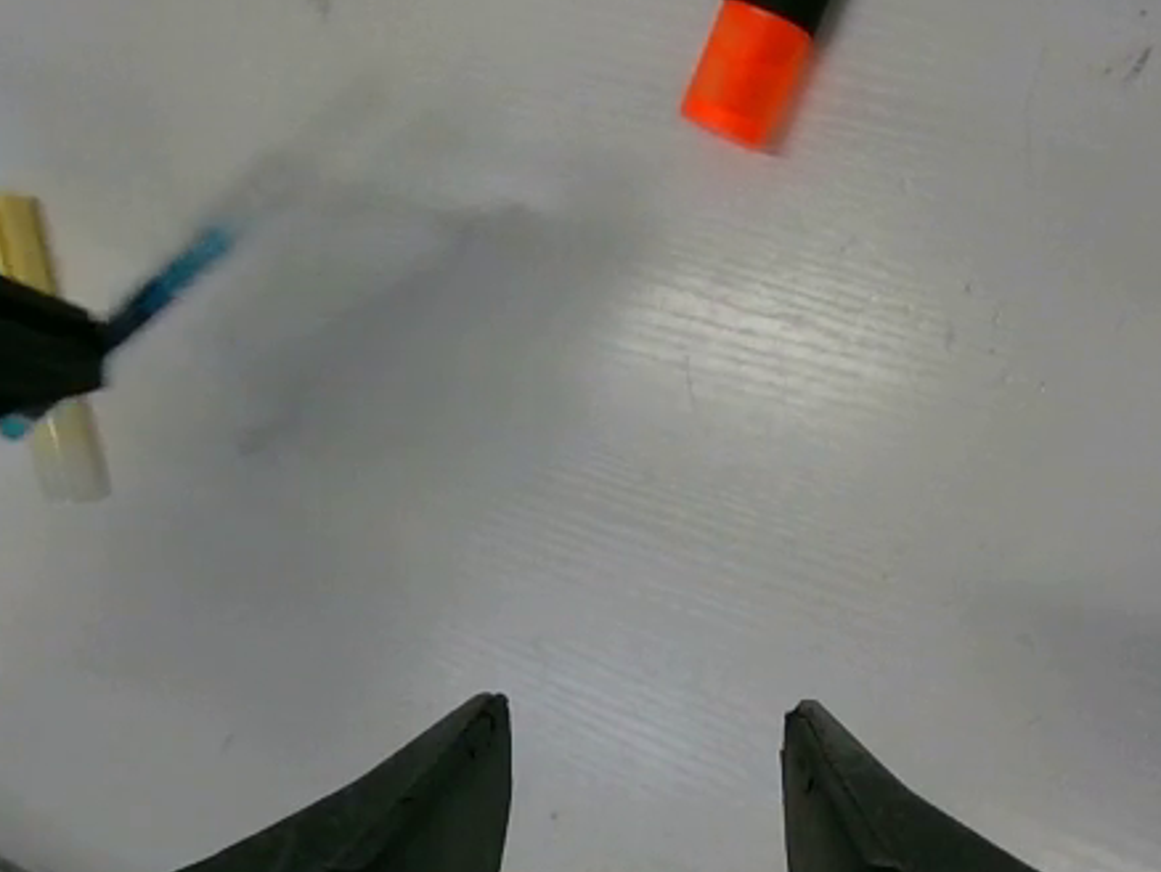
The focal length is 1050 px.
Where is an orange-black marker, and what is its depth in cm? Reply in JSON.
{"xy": [751, 70], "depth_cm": 27.9}
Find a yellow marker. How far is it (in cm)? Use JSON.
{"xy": [3, 223], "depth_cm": 39.3}
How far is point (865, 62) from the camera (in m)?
0.282
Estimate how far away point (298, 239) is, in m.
0.358
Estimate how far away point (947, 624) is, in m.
0.301
